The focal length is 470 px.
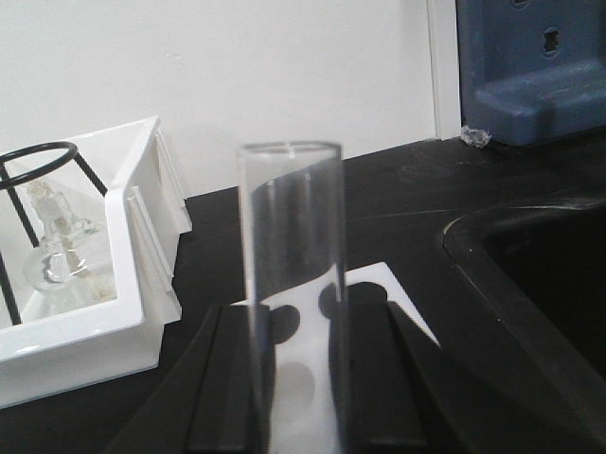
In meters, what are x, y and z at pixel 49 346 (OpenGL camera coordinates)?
(-0.136, -0.073, -0.258)

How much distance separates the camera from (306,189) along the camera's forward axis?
0.287 ft

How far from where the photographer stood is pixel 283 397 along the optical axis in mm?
94

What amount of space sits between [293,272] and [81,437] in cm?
24.3

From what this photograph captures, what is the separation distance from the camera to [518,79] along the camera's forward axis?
0.498m

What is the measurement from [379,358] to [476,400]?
1.9cm

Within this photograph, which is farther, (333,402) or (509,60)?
(509,60)

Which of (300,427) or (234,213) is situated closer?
(300,427)

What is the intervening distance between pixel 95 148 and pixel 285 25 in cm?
22.2

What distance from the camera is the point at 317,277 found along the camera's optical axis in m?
0.091

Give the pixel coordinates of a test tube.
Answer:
[290,227]

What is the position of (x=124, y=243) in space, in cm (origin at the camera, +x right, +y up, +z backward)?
(-10.0, -1.8, -26.7)

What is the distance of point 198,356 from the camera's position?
0.089 metres

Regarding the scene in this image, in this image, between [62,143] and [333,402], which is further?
[62,143]

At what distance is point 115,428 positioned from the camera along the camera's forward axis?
26.7 centimetres

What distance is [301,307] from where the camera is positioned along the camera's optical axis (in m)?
0.091

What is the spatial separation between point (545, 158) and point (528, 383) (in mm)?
272

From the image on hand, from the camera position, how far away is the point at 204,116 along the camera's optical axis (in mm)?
507
